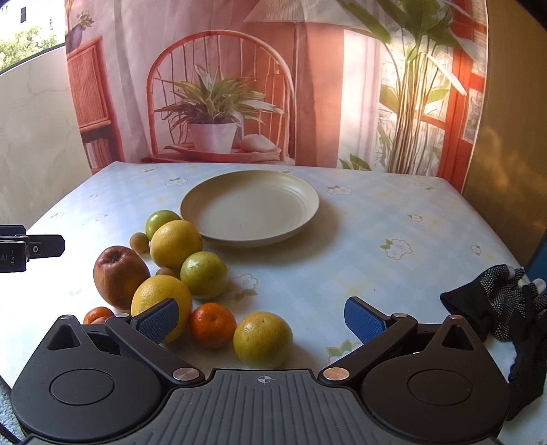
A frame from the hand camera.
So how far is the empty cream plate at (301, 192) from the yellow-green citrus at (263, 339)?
258 mm

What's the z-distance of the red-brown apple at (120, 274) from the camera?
212 mm

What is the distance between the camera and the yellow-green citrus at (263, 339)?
171 mm

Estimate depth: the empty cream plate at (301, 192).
379 mm

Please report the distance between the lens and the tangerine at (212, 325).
192 mm

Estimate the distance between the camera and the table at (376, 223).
343 mm

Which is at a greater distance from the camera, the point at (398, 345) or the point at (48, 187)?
the point at (48, 187)

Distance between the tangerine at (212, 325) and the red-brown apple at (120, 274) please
102 mm

